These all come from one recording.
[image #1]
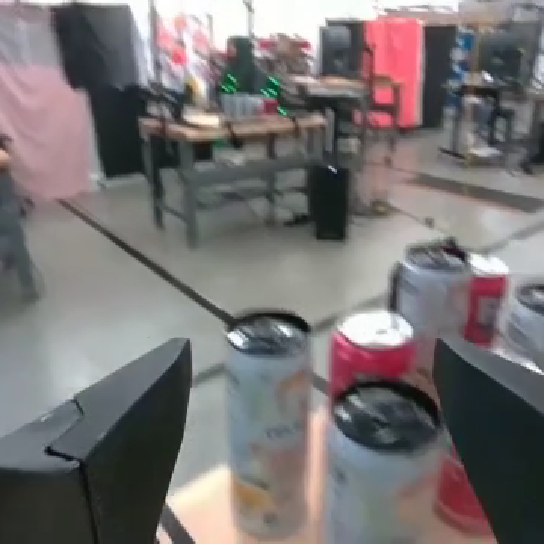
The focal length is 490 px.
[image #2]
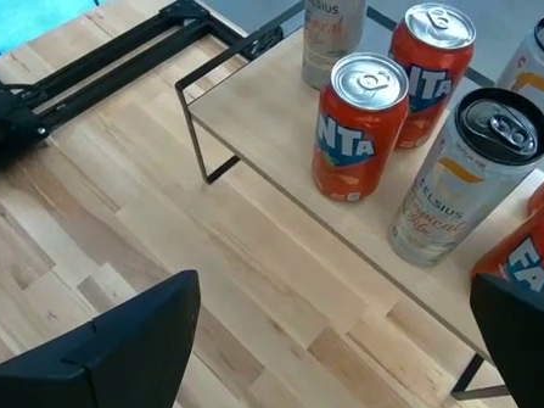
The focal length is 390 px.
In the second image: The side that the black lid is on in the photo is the right.
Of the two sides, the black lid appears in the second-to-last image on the right.
